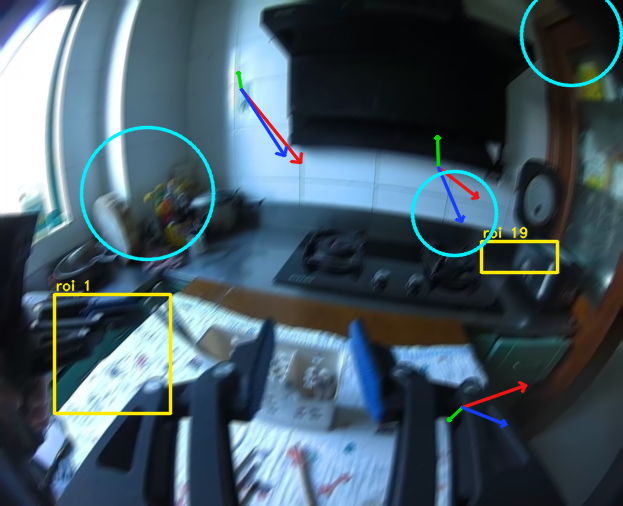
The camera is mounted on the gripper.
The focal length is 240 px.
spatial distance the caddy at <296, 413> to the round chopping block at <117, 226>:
87 centimetres.
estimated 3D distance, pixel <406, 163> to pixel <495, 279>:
59 centimetres.
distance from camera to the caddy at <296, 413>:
28 centimetres.
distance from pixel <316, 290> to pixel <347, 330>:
19 centimetres.
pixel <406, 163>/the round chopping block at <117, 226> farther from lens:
Pixel <406, 163>.
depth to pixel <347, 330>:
52 centimetres.
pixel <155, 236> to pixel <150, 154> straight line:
41 centimetres.
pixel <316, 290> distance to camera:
69 centimetres.
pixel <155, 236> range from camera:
85 centimetres.
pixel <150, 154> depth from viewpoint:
84 centimetres.
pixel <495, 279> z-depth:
72 centimetres.
